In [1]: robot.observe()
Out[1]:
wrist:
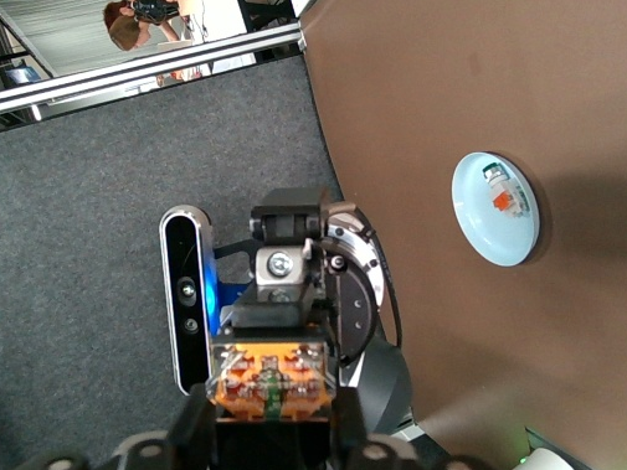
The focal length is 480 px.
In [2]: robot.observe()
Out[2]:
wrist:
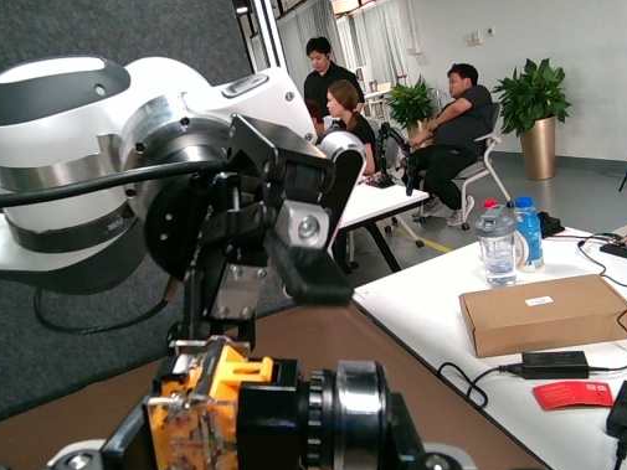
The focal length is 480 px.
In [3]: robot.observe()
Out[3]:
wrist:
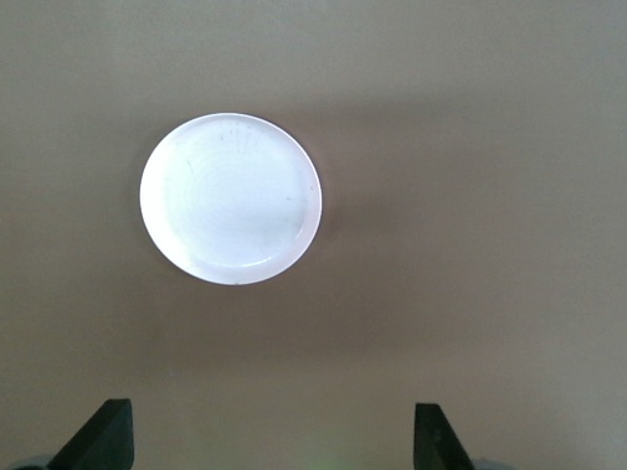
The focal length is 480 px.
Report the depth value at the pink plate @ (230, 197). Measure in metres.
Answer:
0.51 m
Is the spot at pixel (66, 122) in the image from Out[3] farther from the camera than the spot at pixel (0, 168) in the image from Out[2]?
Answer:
yes
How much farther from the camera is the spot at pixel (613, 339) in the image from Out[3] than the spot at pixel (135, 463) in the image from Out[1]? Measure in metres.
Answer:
0.50 m
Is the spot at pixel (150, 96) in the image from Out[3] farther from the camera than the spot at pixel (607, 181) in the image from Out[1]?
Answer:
no
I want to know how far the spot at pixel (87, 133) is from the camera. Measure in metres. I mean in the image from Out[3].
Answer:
0.48 m
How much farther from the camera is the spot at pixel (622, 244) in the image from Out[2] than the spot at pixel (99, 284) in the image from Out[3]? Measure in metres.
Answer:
0.71 m
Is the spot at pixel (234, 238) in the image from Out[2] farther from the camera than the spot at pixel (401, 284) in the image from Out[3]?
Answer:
no
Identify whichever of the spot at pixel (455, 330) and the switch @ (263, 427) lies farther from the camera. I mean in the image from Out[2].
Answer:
the spot at pixel (455, 330)
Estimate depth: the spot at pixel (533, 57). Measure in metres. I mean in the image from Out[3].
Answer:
0.48 m
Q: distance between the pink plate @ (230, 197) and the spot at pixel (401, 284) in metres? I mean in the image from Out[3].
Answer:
0.22 m
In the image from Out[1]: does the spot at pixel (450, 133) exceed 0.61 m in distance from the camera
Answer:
yes
